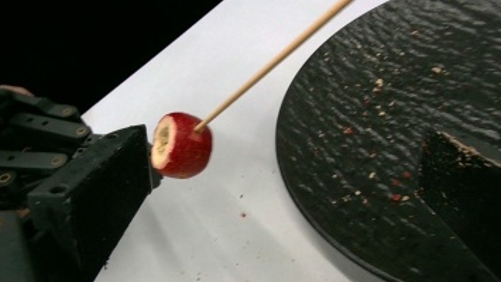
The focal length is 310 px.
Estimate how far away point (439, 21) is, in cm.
19.9
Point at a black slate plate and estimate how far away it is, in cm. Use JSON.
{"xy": [422, 69], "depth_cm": 18.6}
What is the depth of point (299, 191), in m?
0.158
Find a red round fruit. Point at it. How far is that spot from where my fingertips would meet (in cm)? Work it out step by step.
Where the fingertips would meet: at (284, 140), depth ≈ 11.2 cm
Red round fruit: at (181, 151), depth ≈ 14.2 cm
Forward = object depth - fingertip depth = 14.2 - 11.2 = 3.0 cm
Right of the fingertips ≈ -4.6 cm
Down from the fingertips ≈ 0.7 cm
Distance = sqrt(forward^2 + right^2 + down^2) = sqrt(3.0^2 + (-4.6)^2 + 0.7^2) = 5.5 cm
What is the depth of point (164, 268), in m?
0.194
